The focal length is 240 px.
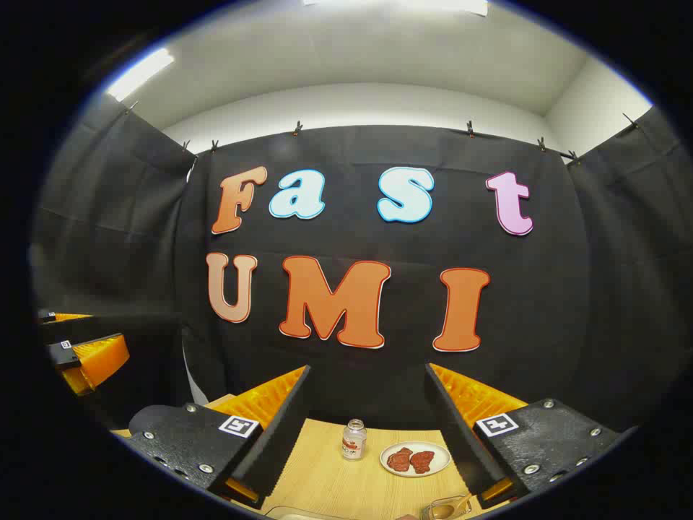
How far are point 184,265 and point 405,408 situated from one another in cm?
116.0

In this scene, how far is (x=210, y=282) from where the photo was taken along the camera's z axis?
2.866 ft

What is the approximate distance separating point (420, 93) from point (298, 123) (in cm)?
66.0

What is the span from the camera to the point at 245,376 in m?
0.788

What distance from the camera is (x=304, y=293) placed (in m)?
0.774

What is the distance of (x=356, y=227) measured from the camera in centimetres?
77.5

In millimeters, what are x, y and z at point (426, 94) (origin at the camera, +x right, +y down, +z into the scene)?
(384, -992, 860)

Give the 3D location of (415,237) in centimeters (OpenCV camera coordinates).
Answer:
(22.4, -8.5, 72.9)

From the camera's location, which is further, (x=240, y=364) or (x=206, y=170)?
(x=206, y=170)

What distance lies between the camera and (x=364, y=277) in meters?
0.741

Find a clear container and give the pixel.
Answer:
(445, 509)

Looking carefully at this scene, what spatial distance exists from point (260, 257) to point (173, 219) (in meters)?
0.605

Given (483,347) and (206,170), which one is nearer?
(483,347)

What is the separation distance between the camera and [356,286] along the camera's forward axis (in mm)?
742

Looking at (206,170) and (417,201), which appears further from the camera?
(206,170)

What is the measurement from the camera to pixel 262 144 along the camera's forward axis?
0.912 meters

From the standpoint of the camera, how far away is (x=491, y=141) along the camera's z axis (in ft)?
2.390

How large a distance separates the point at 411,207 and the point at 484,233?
0.272 meters
